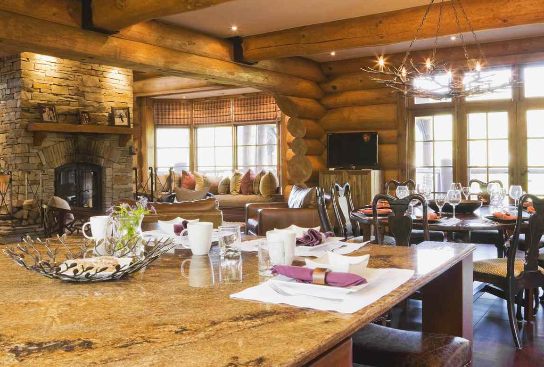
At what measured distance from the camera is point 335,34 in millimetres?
6274

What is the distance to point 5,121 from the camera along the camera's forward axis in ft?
23.8

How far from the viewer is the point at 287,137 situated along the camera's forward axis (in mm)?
8718

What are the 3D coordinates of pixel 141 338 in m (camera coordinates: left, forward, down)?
(0.24, 0.95, 0.28)

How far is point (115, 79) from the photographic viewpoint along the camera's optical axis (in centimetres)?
822

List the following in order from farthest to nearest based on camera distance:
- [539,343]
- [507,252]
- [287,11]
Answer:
[287,11] > [507,252] > [539,343]

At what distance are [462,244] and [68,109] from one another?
22.3ft

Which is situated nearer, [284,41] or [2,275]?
[2,275]

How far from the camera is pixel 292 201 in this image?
6.70 metres

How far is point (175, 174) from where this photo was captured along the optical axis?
10.9m

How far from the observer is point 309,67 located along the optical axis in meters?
8.49

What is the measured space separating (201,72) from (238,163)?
4.72m

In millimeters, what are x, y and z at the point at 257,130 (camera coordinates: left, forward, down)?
(310, 10974, -1113)

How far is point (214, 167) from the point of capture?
1152 centimetres

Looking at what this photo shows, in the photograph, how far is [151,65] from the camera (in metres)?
5.93

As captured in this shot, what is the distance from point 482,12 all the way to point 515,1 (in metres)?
0.32

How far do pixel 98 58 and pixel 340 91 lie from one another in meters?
4.47

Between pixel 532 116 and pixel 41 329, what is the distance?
25.5 feet

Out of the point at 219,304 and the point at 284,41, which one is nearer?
the point at 219,304

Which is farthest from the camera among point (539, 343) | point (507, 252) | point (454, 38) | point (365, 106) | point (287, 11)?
point (365, 106)

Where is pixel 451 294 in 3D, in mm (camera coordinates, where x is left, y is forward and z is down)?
(-636, 1846, 393)

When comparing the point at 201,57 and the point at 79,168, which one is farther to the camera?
the point at 79,168

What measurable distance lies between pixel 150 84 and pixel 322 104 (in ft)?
10.9
